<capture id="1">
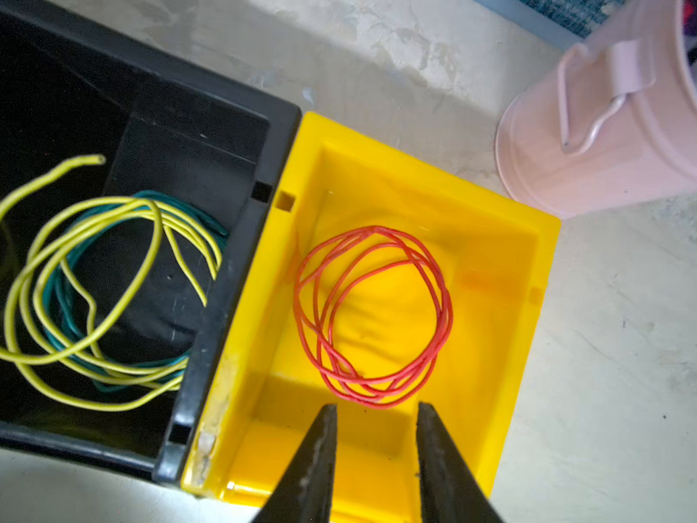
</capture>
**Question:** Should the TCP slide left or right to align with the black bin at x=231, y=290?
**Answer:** Left, judging by the image.

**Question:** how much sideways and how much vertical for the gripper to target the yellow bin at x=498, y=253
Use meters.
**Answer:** Roughly 0.064 m to the right and 0.021 m up.

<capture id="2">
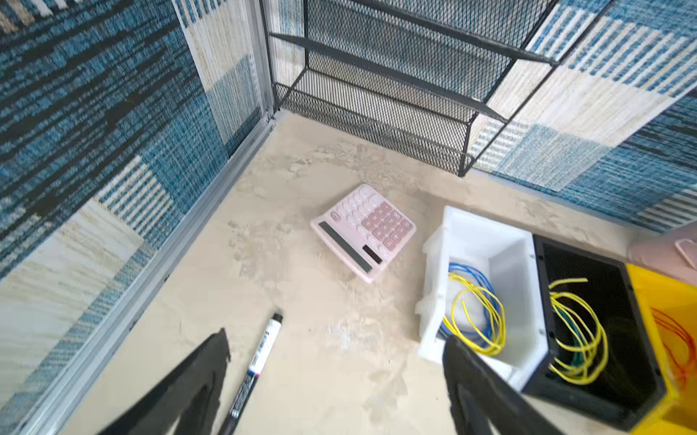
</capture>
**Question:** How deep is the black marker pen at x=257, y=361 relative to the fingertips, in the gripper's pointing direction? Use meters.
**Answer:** Roughly 0.122 m ahead of the tips.

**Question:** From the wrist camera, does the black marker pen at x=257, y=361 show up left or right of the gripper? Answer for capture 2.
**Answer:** I'm going with left.

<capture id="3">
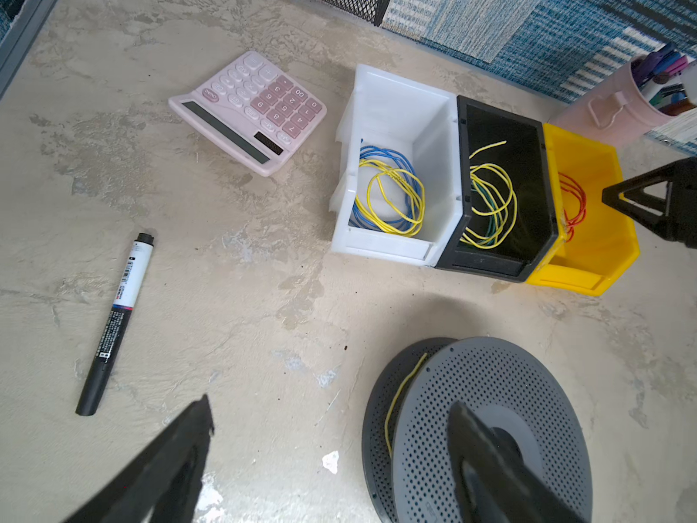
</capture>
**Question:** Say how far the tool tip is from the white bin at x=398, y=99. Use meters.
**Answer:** 0.328 m.

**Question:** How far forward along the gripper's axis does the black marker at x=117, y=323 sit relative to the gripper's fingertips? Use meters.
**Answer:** 0.140 m from the fingertips.

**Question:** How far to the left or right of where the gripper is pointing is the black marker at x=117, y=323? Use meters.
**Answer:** I'd say 0.179 m to the left.

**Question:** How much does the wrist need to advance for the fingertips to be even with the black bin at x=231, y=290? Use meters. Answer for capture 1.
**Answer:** Roughly 0.033 m.

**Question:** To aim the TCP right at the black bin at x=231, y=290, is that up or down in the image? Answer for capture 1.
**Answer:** Go up to aim at the black bin at x=231, y=290.

